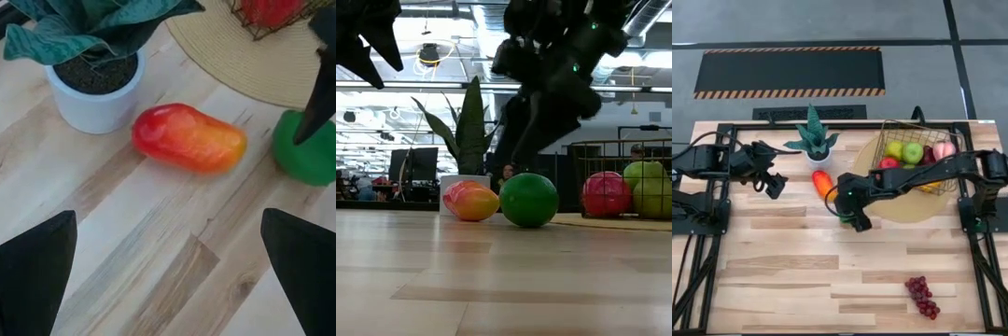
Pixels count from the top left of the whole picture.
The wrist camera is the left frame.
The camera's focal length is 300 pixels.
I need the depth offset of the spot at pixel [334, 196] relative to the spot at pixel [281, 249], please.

~10.8 inches.

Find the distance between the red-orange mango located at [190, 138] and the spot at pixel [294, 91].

~7.6 inches.

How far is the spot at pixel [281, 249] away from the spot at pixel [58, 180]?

~10.4 inches.

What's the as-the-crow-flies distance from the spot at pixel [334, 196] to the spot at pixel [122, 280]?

~10.4 inches.

